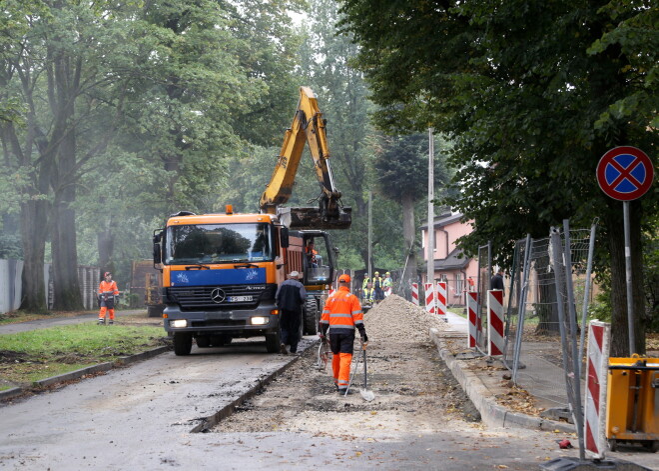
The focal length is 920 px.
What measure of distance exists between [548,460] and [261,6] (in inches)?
1629

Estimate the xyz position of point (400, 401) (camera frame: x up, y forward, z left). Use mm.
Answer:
(-2309, 12828, -994)

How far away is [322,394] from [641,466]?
7012mm

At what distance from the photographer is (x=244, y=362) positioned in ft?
60.8

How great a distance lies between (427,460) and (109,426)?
4011 millimetres

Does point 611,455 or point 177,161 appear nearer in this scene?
point 611,455

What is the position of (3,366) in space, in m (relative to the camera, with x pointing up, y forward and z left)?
(-2.39, 16.81, 5.95)

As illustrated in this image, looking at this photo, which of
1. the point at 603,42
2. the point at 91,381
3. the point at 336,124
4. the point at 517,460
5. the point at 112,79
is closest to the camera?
the point at 517,460

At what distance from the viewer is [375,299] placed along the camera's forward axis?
55812 mm

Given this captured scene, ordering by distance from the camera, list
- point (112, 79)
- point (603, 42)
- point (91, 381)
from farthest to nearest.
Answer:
point (112, 79) > point (91, 381) > point (603, 42)

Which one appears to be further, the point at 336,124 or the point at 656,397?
the point at 336,124

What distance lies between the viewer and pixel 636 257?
13.7 metres

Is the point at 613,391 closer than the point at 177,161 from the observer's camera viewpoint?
Yes

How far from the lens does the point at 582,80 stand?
1334 centimetres

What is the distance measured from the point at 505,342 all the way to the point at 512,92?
3.91m

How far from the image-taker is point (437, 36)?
698 inches

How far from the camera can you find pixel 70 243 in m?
43.1

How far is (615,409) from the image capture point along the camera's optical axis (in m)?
8.34

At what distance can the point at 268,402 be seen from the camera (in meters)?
12.9

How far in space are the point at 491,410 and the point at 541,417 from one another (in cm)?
86

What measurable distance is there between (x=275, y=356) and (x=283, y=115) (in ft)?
87.2

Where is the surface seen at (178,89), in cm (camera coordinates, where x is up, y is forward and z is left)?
(645, 4075, 669)

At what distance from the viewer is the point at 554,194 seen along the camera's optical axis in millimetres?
15562
